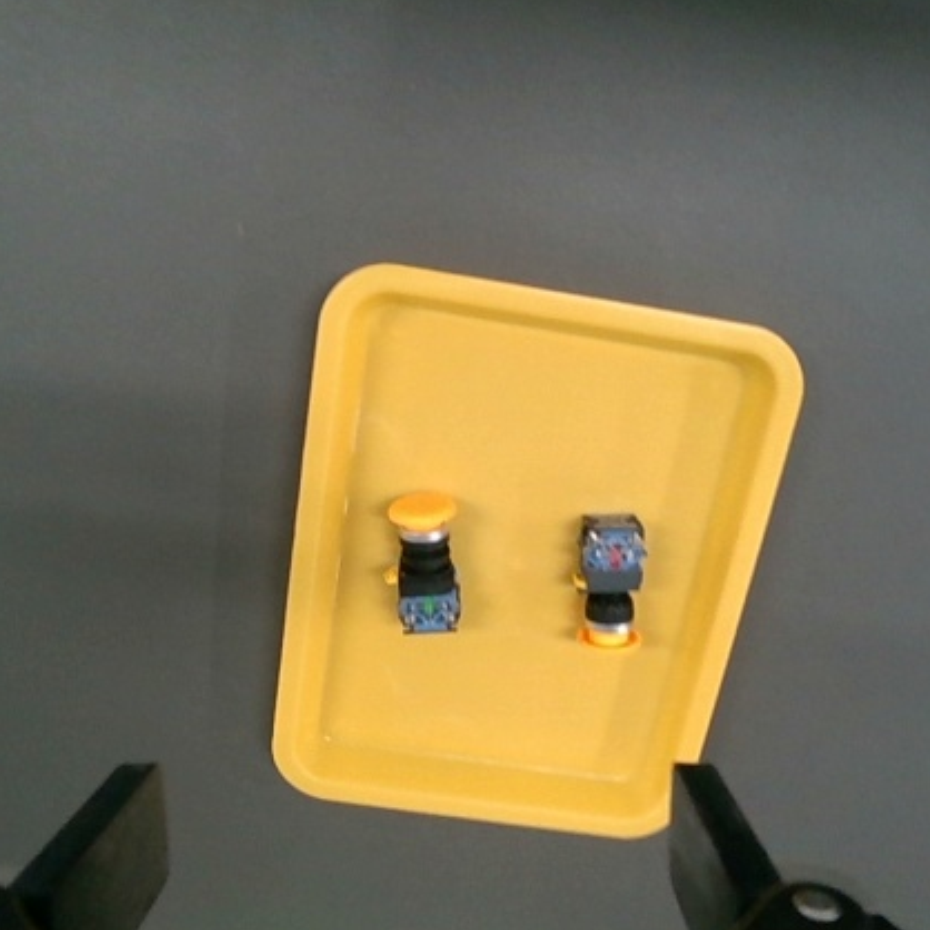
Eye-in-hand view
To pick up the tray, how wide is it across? Roughly 10.5 in.
